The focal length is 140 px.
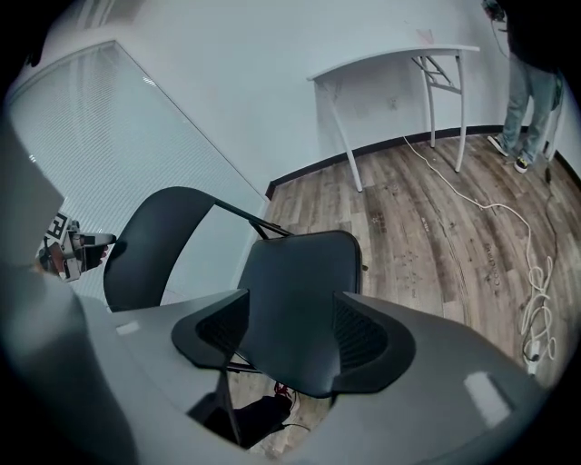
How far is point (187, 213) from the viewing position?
1.085ft

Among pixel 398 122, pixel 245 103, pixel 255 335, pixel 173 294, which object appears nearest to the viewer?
pixel 255 335

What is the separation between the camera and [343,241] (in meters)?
0.317

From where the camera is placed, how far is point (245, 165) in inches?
46.93

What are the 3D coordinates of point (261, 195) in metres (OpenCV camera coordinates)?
(-0.296, -0.319, 1.334)

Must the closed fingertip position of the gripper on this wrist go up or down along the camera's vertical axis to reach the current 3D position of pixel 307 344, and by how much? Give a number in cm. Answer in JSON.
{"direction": "down", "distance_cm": 18.6}

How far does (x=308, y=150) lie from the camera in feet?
3.682

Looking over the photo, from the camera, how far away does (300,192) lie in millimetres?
1208

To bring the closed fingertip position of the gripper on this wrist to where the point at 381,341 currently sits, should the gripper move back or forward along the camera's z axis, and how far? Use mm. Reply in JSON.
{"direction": "back", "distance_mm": 65}

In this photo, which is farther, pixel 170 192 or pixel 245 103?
pixel 245 103

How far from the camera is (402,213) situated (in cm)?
62.7

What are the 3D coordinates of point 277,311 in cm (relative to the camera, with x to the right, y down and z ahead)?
(-3.4, 20.8, 30.3)

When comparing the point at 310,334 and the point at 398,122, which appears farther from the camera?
the point at 398,122

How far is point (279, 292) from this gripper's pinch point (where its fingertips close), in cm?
25.5

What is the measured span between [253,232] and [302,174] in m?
0.753

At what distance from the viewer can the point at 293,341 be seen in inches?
9.58

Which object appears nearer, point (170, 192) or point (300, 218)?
point (170, 192)

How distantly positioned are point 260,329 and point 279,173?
1367 mm

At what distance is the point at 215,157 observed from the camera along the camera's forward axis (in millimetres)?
934

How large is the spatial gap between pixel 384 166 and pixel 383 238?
1.980 ft

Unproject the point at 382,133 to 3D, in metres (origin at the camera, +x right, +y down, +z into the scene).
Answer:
(0.724, -0.742, 0.834)

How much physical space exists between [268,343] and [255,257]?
0.271 metres

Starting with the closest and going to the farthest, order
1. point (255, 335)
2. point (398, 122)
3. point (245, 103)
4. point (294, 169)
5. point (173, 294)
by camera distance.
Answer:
1. point (255, 335)
2. point (173, 294)
3. point (398, 122)
4. point (245, 103)
5. point (294, 169)

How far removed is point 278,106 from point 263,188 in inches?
30.20

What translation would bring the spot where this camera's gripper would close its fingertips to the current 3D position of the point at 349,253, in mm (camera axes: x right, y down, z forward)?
(137, 7, 185)

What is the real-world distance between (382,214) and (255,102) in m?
1.222

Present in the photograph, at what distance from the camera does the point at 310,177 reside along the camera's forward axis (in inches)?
49.48
